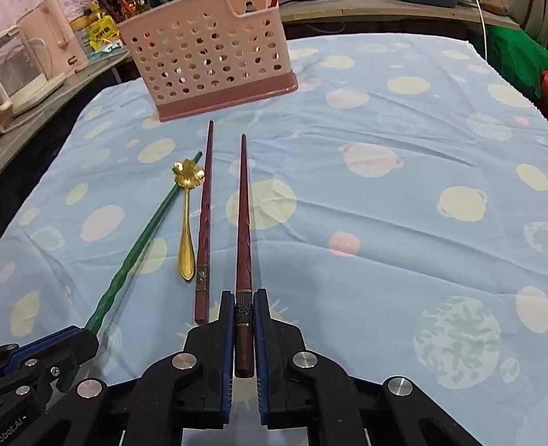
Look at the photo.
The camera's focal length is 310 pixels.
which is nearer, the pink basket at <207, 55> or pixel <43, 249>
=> pixel <43, 249>
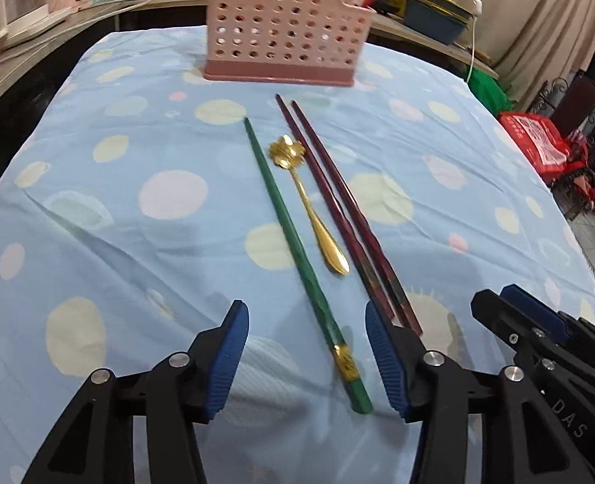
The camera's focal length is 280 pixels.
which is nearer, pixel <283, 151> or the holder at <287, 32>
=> pixel <283, 151>
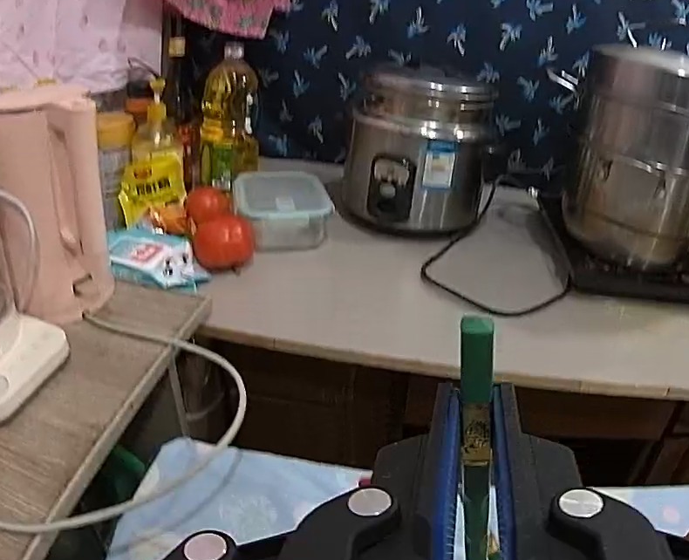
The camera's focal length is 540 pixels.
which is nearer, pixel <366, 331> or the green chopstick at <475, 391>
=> the green chopstick at <475, 391>
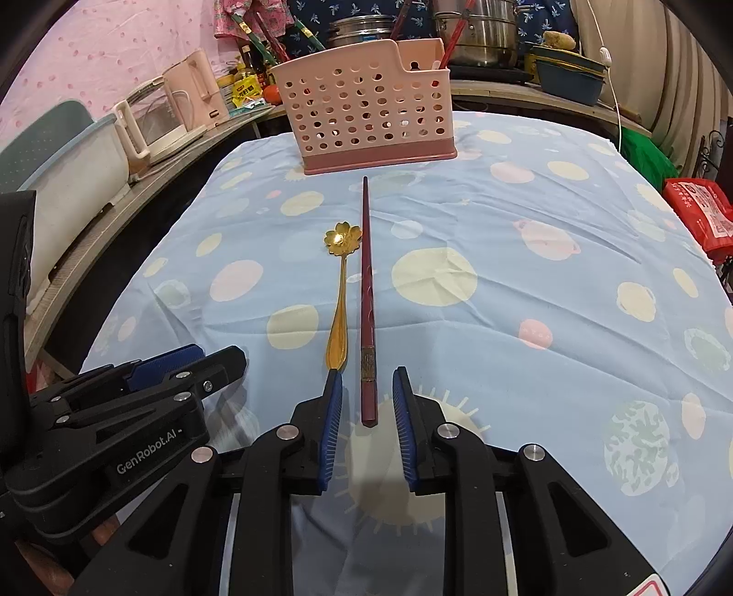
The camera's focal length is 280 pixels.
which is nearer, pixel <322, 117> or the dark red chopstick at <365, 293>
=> the dark red chopstick at <365, 293>
